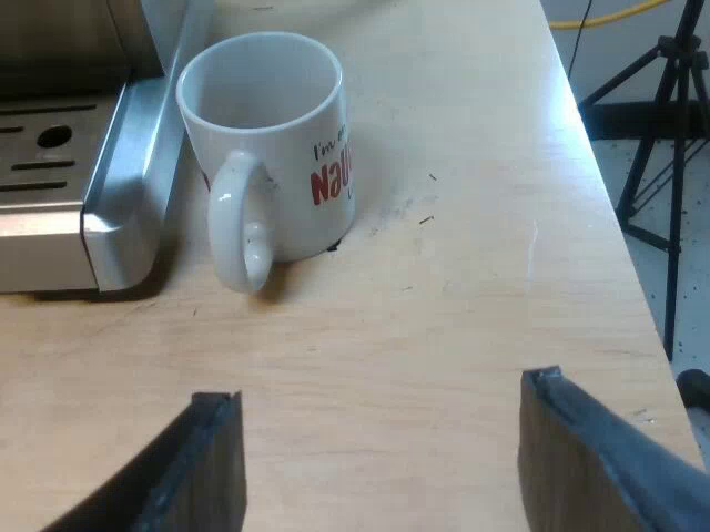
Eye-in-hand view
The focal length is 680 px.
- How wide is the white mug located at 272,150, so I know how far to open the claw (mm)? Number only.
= 76
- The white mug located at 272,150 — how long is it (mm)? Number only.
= 123
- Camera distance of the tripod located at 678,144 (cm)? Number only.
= 116.5
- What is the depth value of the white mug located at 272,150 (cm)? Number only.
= 31.5
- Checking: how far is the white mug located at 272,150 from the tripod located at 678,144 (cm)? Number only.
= 104.0
